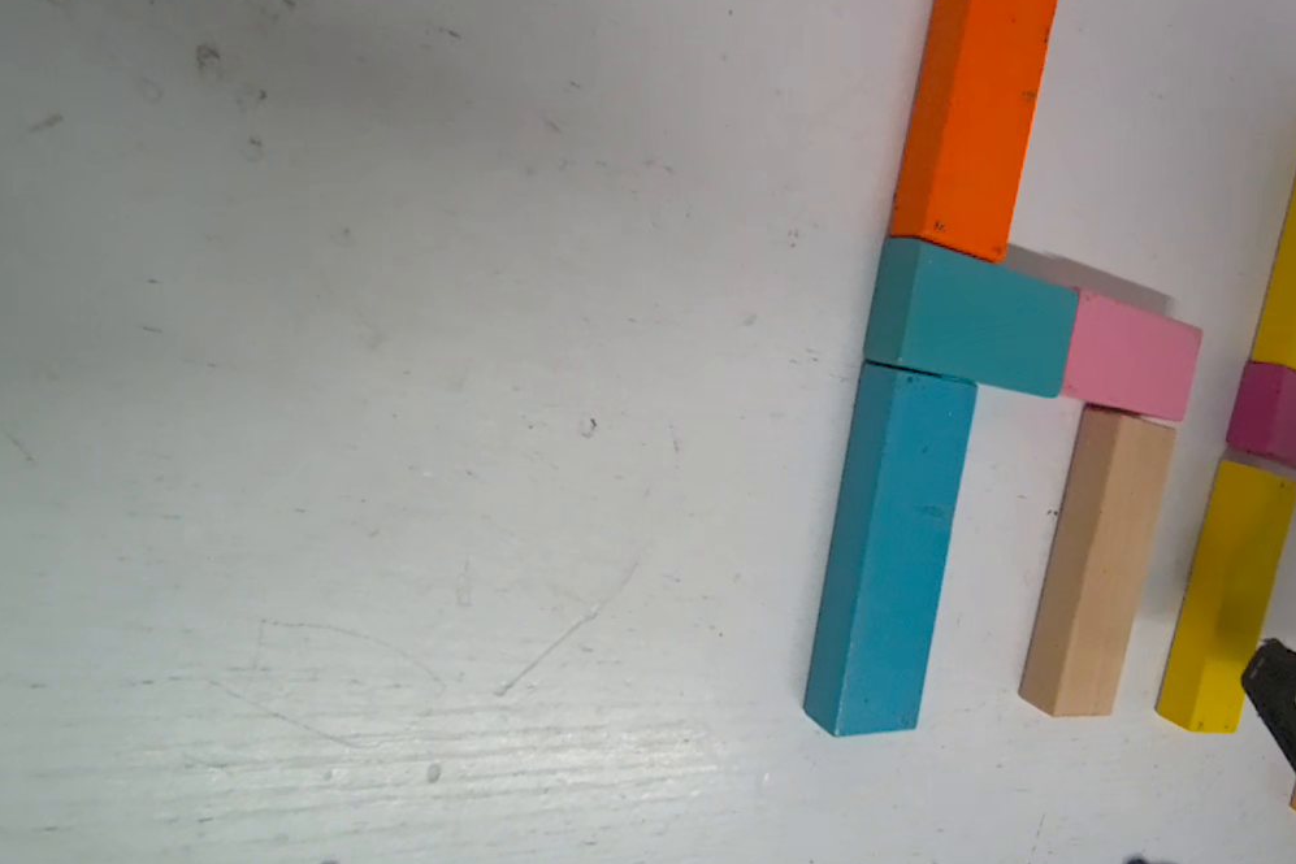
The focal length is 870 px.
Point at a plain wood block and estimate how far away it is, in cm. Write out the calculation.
Location: (1126, 448)
Edges: (1065, 715), (1132, 414)
Span in pixels = sqrt((1132 - 1065)^2 + (715 - 414)^2) = 308 px
Real span ≈ 8.9 cm
Depth = focal length * real span / span in pixels = 870 * 8.9 / 308 = 25.1 cm
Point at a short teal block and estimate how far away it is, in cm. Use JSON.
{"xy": [970, 318], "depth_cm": 22.4}
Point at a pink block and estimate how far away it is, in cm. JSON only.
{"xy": [1135, 351], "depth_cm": 25.9}
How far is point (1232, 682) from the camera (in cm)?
31.8
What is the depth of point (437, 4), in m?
0.163
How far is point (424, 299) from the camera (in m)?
0.170
